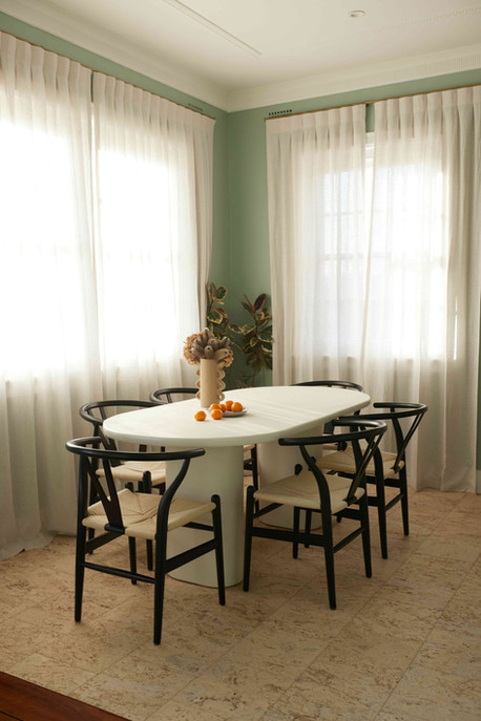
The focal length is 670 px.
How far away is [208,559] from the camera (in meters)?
3.25

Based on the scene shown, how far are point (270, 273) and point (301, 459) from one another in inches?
88.3

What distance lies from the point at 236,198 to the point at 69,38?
6.90 ft

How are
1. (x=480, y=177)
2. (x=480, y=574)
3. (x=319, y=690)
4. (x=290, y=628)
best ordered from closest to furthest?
(x=319, y=690), (x=290, y=628), (x=480, y=574), (x=480, y=177)

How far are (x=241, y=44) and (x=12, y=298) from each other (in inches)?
94.9

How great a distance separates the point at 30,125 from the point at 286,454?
2.39 metres

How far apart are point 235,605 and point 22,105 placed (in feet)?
9.48

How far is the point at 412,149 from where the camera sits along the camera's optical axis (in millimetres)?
4945

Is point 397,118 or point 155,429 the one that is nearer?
point 155,429

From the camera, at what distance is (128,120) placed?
4.55 m

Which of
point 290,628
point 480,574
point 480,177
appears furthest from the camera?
point 480,177

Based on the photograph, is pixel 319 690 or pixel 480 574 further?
pixel 480 574

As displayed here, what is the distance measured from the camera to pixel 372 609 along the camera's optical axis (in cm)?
300

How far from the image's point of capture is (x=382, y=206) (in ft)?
16.7

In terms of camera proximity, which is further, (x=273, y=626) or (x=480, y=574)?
(x=480, y=574)

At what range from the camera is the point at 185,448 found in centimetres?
331

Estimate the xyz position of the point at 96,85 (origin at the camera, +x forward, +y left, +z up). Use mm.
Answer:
(4266, 923, 1758)

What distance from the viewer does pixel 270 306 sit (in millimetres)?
5750

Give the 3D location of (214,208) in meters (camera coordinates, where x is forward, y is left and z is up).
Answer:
(5.69, 0.22, 1.30)

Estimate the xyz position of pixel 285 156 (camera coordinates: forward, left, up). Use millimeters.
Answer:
(5496, -367, 1677)

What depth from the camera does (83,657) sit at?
2609mm

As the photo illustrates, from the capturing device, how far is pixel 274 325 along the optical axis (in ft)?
18.6

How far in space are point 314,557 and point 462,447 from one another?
6.05 feet
